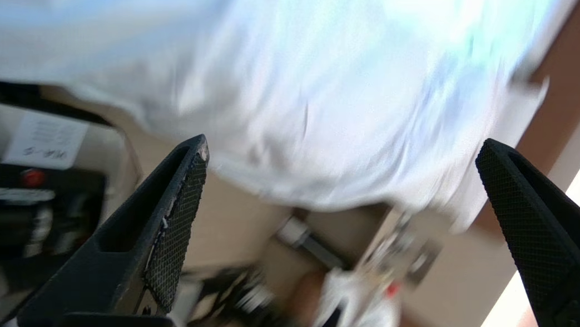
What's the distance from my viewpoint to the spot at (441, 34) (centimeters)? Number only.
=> 77.3
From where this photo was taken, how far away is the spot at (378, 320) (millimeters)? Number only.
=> 1553
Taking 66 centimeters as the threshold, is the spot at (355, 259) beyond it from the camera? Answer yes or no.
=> yes
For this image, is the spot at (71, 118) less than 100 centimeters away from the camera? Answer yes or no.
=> yes
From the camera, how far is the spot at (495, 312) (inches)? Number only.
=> 61.3
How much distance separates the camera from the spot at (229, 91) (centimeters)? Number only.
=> 42.8
